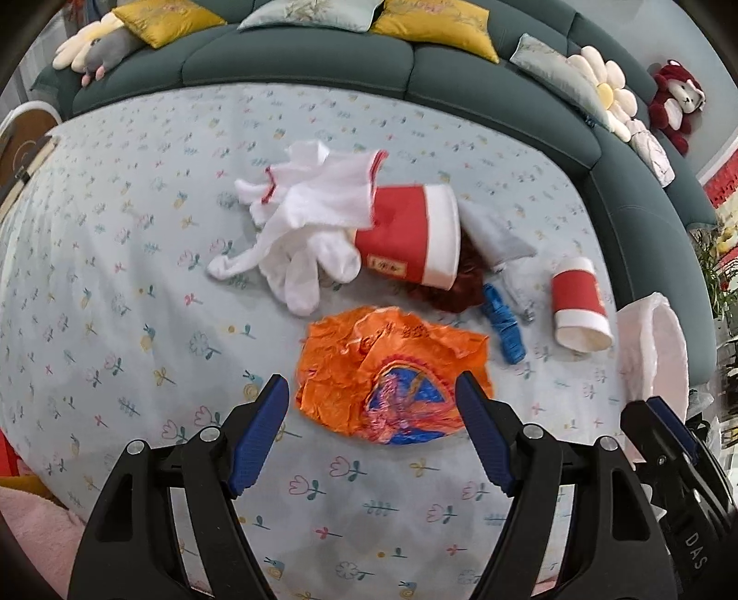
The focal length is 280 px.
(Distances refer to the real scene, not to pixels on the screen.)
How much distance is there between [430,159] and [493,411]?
0.285 meters

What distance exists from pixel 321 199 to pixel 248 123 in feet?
0.692

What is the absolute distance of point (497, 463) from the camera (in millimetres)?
70

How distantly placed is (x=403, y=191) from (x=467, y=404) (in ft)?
0.505

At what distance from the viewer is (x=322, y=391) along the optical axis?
0.166 meters

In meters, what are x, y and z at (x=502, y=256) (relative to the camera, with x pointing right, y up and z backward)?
(0.099, 0.033, -0.194)

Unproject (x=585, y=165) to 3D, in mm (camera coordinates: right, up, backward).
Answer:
(724, 455, -669)

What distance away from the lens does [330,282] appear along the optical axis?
21.1 centimetres

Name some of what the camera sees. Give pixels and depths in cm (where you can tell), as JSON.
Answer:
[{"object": "grey cloth pouch", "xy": [496, 236], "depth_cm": 20.6}, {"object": "reddish-brown curly tuft", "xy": [455, 286], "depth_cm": 19.8}, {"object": "flower-print tablecloth", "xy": [116, 286]}, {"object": "red-and-white paper cup", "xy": [411, 236], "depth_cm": 18.2}, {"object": "crumpled orange plastic wrapper", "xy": [392, 374], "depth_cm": 17.3}]

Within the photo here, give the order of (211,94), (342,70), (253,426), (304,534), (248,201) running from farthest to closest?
(342,70) → (211,94) → (248,201) → (304,534) → (253,426)

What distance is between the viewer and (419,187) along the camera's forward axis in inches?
7.87

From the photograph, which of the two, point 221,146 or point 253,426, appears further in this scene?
point 221,146

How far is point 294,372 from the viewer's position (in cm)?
17.9

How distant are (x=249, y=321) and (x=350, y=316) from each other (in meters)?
0.072

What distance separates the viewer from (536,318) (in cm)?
23.1

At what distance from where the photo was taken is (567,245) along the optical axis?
11.02 inches

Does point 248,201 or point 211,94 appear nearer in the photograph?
point 248,201

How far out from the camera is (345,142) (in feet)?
0.915
